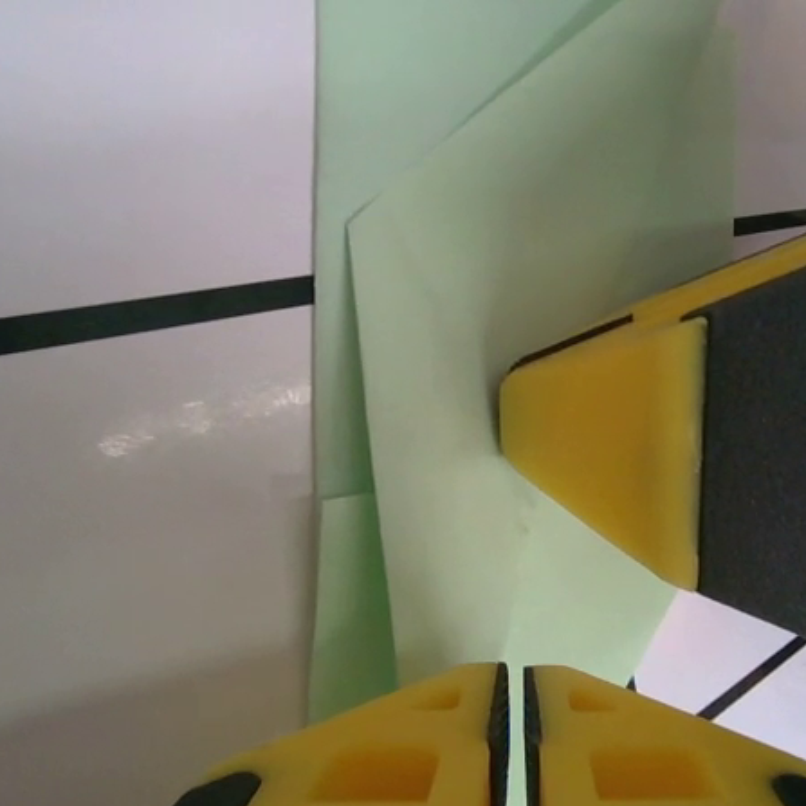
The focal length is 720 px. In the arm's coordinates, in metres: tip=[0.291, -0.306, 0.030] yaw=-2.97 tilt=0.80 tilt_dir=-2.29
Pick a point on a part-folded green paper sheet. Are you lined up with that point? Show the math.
Part-folded green paper sheet: pixel (523, 154)
Spot straight below the gripper: (429, 657)
Offset right in the image ≈ 0.016 m
Offset up in the image ≈ 0.081 m
Image right, in the arm's axes = (cos(yaw), sin(yaw)) = (cos(-2.97), sin(-2.97)) = (-0.985, -0.171)
Image up, in the arm's axes = (-sin(yaw), cos(yaw)) = (0.171, -0.985)
Move = offset right × image right + offset up × image up = 0.016 × (-0.985, -0.171) + 0.081 × (0.171, -0.985) = (-0.002, -0.083) m
Goal = tip + move = (0.291, -0.306) + (-0.002, -0.083) = (0.289, -0.389) m
Distance to move = √((-0.002)² + (-0.083)²) = 0.083 m
Lined up (within 0.02 m)? 0.083 ≥ 0.02, so no
